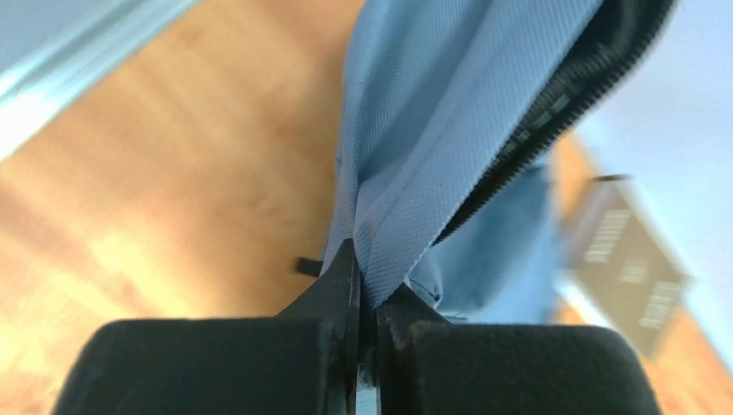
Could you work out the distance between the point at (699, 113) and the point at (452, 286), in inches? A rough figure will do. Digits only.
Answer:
13
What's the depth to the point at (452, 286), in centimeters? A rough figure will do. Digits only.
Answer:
33
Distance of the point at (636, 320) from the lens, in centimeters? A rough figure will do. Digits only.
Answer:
48
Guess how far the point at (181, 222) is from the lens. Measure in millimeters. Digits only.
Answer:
285
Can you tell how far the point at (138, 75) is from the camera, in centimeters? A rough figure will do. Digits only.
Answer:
27
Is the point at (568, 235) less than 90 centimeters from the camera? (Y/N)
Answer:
Y
